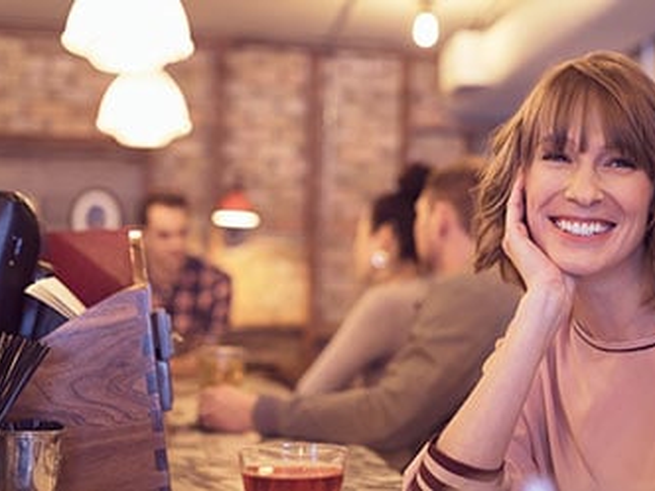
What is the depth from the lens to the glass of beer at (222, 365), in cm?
307.6
